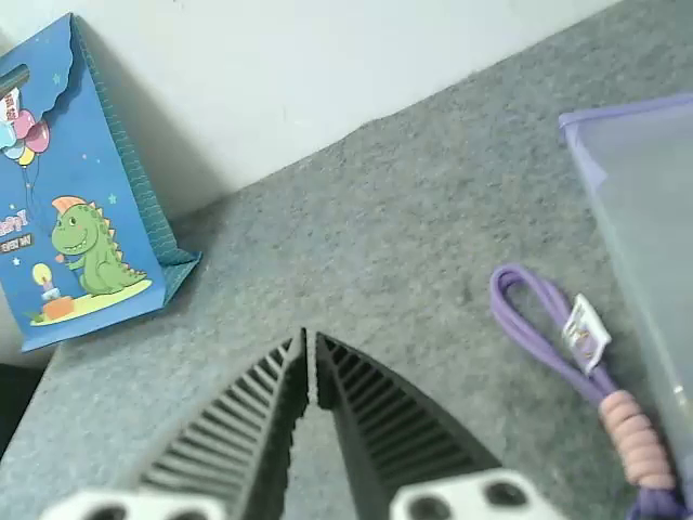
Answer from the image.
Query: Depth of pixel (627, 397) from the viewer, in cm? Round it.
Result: 21
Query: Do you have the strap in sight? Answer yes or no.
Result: yes
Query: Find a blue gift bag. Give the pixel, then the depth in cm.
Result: (76, 184), 47 centimeters
